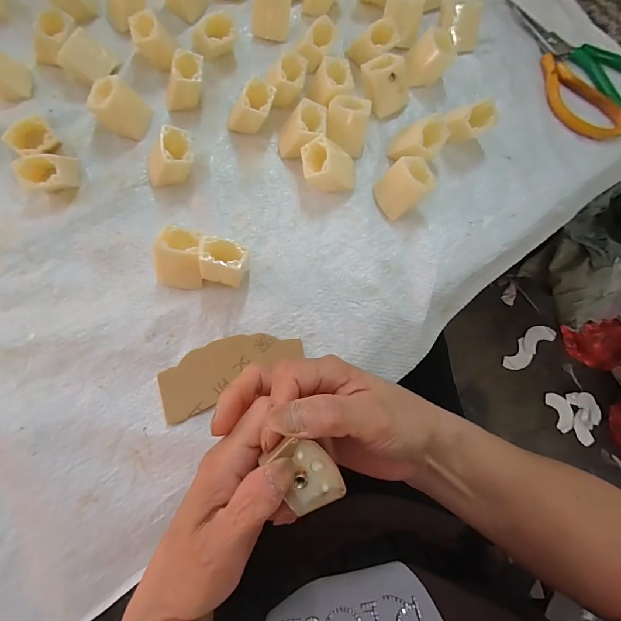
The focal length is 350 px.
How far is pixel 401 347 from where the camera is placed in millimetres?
302

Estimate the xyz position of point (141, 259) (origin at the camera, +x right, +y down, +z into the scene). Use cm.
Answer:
(-14.4, -4.3, 30.2)

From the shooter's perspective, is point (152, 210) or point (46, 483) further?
point (152, 210)

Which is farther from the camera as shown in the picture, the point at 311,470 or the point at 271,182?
the point at 271,182

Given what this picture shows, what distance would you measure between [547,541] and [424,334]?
157 millimetres

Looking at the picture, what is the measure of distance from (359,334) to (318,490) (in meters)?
0.142

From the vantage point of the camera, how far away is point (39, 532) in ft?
0.796

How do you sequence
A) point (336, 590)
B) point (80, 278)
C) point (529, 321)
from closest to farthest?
point (336, 590) → point (80, 278) → point (529, 321)

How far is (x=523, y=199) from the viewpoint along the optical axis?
1.075 feet

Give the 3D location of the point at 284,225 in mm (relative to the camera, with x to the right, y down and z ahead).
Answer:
(-23, -76, 316)

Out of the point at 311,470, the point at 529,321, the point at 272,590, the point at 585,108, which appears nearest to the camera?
the point at 311,470

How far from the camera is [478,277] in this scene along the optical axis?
1.083ft

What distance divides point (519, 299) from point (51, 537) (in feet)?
3.772

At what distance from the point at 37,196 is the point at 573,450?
1.273 metres

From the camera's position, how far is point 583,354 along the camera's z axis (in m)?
1.004

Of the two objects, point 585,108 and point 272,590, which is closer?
point 272,590

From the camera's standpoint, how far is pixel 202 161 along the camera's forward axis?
0.328 metres

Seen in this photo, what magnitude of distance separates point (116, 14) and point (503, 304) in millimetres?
1069

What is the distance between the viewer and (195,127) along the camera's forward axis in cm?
33.7

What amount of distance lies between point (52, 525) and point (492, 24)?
597 mm

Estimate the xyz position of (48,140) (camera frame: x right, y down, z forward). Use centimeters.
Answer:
(-22.4, -14.6, 30.4)

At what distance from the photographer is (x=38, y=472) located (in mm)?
252

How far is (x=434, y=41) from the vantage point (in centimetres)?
33.1
